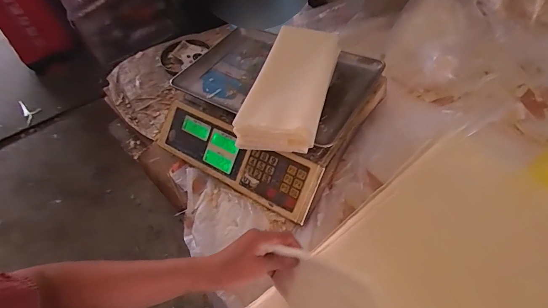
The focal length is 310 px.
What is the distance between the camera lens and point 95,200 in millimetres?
1155

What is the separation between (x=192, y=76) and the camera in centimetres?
60.7

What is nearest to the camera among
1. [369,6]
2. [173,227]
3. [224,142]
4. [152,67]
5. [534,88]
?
[224,142]

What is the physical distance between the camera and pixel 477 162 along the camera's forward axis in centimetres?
53.6

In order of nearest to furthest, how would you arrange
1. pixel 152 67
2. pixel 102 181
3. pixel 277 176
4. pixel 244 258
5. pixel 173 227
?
pixel 244 258 < pixel 277 176 < pixel 152 67 < pixel 173 227 < pixel 102 181

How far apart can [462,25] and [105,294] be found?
28.34 inches

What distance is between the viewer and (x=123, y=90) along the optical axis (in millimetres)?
797

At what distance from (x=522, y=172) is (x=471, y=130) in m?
0.10

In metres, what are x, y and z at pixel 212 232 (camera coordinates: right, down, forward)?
(-0.100, 0.129, 0.515)

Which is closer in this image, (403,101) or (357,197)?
(357,197)

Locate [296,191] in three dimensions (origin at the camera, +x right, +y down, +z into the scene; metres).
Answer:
(0.036, 0.059, 0.488)

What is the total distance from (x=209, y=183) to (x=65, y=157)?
1.04 metres

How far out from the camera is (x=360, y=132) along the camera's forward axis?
1.902 ft

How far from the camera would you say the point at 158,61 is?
853 millimetres

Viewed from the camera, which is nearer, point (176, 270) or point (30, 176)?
point (176, 270)

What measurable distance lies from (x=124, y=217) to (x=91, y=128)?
1.663 ft

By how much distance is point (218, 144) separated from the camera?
562 mm

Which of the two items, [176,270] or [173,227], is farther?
[173,227]

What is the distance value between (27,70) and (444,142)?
6.696ft

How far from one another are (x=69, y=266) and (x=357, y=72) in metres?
0.52

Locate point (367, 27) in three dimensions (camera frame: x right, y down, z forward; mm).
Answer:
(232, -315, 779)

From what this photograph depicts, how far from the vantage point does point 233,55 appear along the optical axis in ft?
2.14

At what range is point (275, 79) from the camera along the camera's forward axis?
1.571 ft
